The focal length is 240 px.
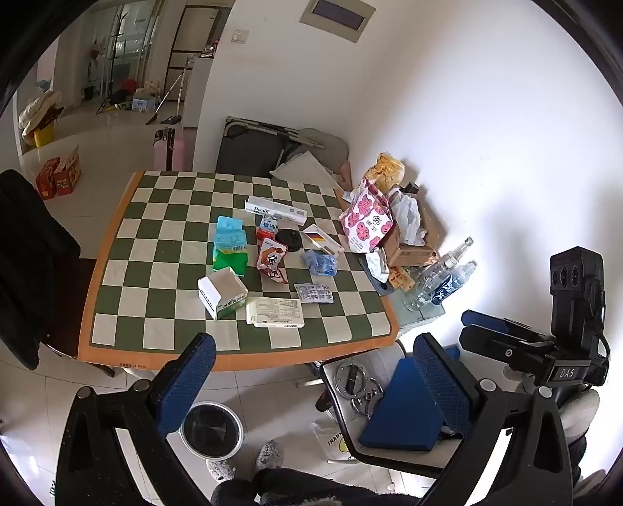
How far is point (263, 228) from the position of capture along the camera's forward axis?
0.706m

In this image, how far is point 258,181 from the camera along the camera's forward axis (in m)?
0.894

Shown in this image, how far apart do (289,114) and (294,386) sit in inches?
63.83

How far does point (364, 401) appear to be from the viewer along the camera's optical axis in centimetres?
80.6

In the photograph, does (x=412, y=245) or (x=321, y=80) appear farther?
(x=321, y=80)

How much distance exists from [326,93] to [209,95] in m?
0.724

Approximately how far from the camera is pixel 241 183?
2.769 ft

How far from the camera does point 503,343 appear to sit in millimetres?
115

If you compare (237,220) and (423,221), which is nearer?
(237,220)

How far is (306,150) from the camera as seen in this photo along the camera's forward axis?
4.715 feet

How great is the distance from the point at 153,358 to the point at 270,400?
0.842 meters

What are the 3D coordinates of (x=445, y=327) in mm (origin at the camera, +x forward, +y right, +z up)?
(856, 546, -260)

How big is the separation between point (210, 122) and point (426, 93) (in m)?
1.255

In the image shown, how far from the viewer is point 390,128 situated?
109.5 centimetres

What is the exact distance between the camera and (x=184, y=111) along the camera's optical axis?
2.095 m

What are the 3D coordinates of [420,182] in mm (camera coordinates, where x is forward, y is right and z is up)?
(962, 489, 374)

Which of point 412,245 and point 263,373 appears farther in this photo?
point 263,373

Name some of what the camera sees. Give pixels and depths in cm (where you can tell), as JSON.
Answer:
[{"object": "pink flowered bag", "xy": [366, 220], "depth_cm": 77.2}, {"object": "lined trash bin", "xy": [211, 428], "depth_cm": 78.5}, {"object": "long white Doctor box", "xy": [275, 210], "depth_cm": 77.4}, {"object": "black chair", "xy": [31, 265]}, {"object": "blue box", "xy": [401, 413], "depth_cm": 69.6}, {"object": "green-and-cream checkered table", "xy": [164, 249], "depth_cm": 55.6}]
